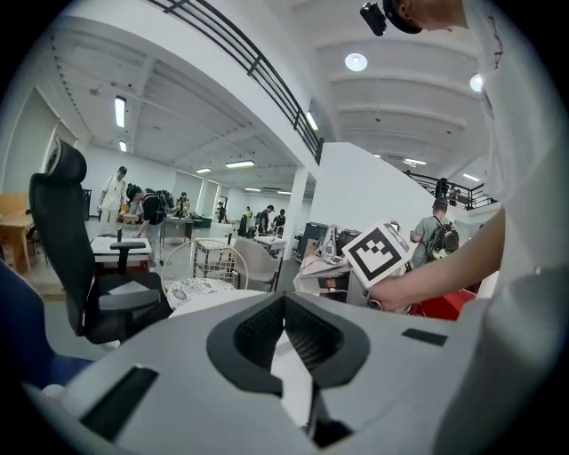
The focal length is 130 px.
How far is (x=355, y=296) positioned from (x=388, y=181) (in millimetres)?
4200

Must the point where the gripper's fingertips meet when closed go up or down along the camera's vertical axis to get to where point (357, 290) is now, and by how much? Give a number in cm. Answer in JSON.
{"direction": "down", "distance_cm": 3.2}

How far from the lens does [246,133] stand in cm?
224.3

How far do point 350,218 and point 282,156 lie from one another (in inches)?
97.85

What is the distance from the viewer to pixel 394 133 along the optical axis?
14.585 ft

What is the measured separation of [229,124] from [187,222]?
275.1 centimetres

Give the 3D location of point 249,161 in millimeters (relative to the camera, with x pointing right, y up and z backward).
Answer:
(-910, 1738, -3273)

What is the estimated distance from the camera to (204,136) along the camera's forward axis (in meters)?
2.65

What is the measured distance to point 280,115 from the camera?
193.4 centimetres

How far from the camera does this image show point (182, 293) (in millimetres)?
602

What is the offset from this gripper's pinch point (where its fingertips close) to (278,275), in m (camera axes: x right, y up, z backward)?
(-0.064, -0.471, -1.276)

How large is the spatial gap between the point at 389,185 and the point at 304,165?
2.41 m

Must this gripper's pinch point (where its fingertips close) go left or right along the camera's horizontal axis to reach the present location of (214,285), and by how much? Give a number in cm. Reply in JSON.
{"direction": "left", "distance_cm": 47.3}

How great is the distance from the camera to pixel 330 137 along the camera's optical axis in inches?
208.45

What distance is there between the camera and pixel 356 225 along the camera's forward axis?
335.2 cm

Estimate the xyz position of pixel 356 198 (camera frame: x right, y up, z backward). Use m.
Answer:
(1.987, 0.786, -3.400)

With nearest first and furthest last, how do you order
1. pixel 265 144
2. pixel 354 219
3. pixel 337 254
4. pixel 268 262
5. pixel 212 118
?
pixel 268 262 < pixel 337 254 < pixel 212 118 < pixel 265 144 < pixel 354 219

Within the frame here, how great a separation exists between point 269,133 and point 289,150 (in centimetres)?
60.0

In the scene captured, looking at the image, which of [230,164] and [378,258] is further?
[230,164]

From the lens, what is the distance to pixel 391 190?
2.99 metres

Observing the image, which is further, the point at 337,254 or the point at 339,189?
the point at 339,189

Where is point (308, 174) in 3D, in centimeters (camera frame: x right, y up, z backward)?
(69.1, 145.6, -354.0)

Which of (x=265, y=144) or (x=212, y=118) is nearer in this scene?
(x=212, y=118)

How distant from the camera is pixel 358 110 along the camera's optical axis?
4064 millimetres

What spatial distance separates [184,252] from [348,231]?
3.87m

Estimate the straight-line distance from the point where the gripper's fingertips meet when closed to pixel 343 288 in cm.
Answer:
12.9

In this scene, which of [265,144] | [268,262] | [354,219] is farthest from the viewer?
[354,219]
